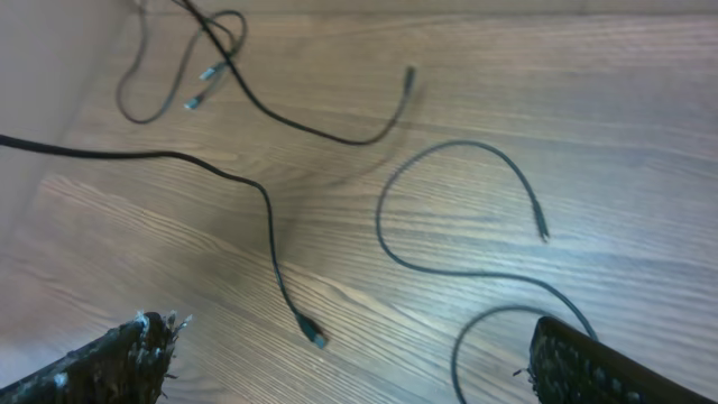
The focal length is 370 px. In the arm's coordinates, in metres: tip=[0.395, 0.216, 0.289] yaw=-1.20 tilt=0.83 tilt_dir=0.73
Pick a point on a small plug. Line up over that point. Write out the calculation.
Small plug: pixel (310, 327)
Spot straight below the gripper: (463, 329)
Error right in the image ≈ -0.169 m
Error up in the image ≈ 0.000 m
Image right, in the arm's axes = (cos(yaw), sin(yaw)) = (cos(-1.20), sin(-1.20)) = (0.362, -0.932)
Image up, in the arm's axes = (-sin(yaw), cos(yaw)) = (0.932, 0.362)
Move = error right × image right + error up × image up = -0.169 × (0.362, -0.932) + 0.000 × (0.932, 0.362) = (-0.061, 0.158) m
Goal = tip + move = (0.395, 0.216) + (-0.061, 0.158) = (0.334, 0.374) m
Length of the move = √((-0.061)² + 0.158²) = 0.169 m
Already lined up (within 0.02 m)? 0.169 ≥ 0.02, so no
